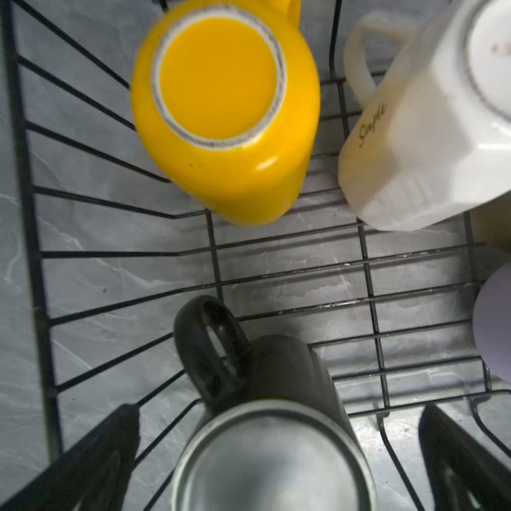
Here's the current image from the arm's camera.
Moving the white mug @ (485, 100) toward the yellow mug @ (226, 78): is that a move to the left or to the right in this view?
left
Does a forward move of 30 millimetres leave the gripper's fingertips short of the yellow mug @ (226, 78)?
yep
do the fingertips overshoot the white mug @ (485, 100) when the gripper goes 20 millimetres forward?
nope
